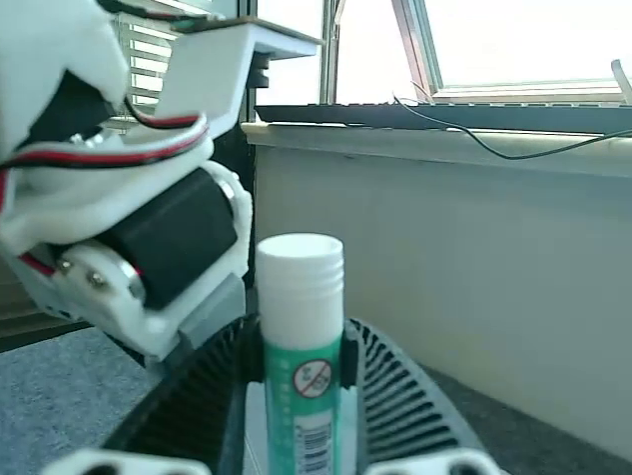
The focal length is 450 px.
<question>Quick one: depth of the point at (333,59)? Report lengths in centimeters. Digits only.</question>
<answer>74.9</answer>
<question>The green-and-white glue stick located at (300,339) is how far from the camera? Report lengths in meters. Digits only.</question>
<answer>0.112</answer>
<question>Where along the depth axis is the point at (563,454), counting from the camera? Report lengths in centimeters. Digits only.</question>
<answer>38.3</answer>
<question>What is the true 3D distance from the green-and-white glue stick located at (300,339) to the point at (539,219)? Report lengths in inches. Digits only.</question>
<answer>14.0</answer>
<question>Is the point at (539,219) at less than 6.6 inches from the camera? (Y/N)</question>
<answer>N</answer>
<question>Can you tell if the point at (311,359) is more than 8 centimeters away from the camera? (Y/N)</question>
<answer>Y</answer>
